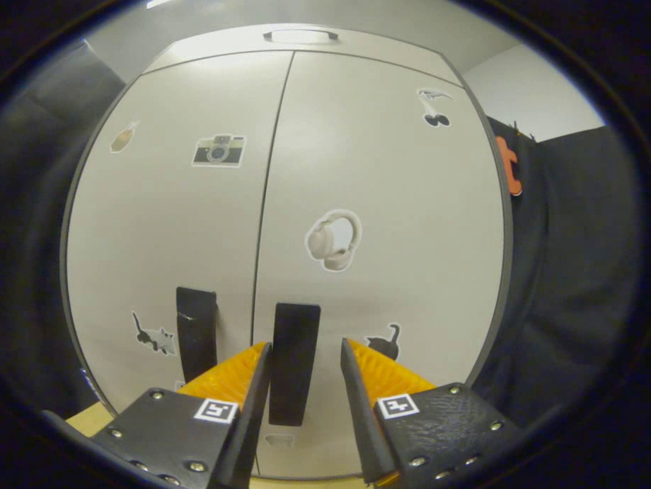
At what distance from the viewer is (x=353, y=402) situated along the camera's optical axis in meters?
0.08

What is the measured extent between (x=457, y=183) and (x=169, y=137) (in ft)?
0.95

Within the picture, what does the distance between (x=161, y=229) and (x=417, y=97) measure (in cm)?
31.1

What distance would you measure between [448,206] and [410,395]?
0.593 ft

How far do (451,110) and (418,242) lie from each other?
0.661ft

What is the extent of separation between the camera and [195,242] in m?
0.16

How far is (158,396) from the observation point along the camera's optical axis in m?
0.05

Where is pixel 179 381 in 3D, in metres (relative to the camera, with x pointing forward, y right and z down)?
(0.149, -0.140, 0.155)

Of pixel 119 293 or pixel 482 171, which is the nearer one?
pixel 119 293

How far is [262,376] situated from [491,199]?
0.28m

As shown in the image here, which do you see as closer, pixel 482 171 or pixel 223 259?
pixel 223 259

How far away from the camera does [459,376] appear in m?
0.18

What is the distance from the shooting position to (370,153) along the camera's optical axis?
0.18 meters

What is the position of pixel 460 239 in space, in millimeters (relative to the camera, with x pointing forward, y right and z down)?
(188, 129, -6)

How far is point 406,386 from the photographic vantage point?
84 mm

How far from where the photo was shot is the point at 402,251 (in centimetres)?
18.0

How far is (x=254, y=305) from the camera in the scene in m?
0.16

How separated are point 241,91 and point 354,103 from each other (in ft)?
0.38

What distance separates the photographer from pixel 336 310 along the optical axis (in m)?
0.17

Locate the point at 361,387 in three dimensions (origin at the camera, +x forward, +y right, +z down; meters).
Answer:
(0.087, 0.019, 0.076)
